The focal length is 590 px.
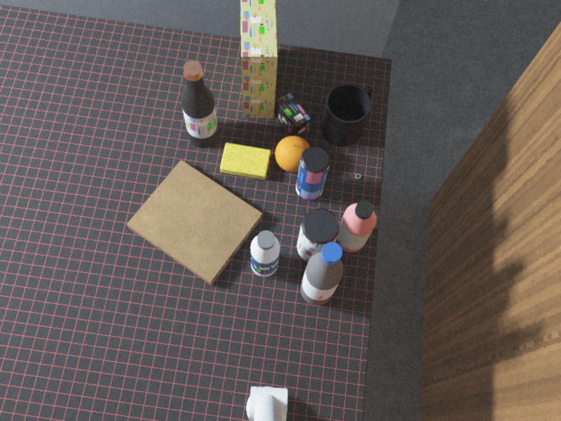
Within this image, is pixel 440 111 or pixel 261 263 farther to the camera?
pixel 440 111

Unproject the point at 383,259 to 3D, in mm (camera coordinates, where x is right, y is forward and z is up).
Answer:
(329, 1892, -156)

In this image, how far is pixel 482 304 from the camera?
1.339 meters

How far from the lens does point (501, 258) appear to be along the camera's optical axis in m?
1.260

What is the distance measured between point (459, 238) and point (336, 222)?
2.250 feet

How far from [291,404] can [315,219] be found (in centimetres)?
32.0

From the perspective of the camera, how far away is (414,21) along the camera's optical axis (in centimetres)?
224.4

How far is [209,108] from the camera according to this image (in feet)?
3.502

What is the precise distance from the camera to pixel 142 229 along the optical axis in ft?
3.600

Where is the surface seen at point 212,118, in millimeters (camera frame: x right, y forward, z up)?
(-127, 1110, 172)

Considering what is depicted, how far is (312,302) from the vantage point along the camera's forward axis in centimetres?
107.0

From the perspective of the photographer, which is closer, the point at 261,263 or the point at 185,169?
the point at 261,263

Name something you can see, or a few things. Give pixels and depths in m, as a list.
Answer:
- box (195, 222): 1.107 m
- sponge (245, 161): 1.156 m

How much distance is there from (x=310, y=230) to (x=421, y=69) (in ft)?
4.478

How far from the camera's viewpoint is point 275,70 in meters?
1.066

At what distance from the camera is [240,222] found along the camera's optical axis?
1111 mm

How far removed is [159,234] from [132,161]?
177 mm

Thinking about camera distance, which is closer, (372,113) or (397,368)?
(372,113)
